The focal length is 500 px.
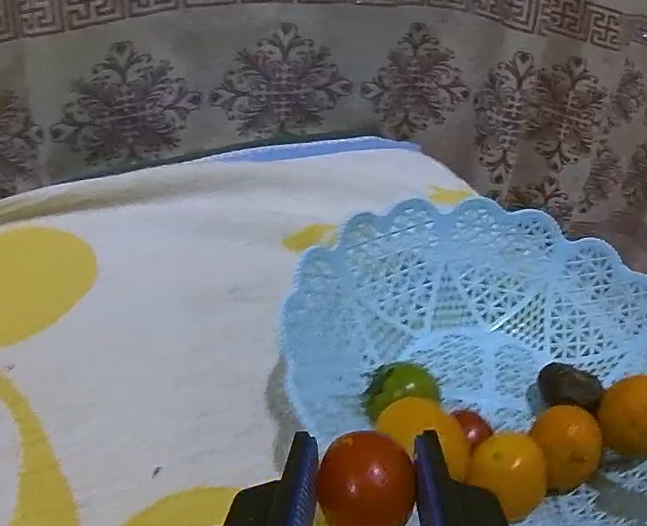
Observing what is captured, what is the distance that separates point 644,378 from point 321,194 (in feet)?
0.856

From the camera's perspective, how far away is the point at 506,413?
23.6 cm

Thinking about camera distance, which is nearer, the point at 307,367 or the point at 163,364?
the point at 307,367

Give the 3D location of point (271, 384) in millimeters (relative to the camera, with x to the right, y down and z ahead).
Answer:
(-27, 61, 250)

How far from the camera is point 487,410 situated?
0.779 feet

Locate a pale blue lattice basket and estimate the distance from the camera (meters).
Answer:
[534,286], 0.289 meters

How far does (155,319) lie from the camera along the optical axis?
0.285m

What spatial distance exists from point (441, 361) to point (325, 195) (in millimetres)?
167

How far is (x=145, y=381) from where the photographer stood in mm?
249

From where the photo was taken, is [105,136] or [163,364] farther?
[105,136]

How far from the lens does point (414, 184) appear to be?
415 mm

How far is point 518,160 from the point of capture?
591mm

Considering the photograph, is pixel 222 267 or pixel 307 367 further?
pixel 222 267

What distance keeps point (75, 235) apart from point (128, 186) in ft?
0.187

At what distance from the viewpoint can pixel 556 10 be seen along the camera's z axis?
0.475m

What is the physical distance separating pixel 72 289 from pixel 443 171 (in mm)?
330

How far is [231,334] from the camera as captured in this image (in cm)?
27.6

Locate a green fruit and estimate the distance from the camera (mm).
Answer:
(406, 384), 214 mm

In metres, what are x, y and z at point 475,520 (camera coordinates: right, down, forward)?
(0.027, 0.045, 0.078)
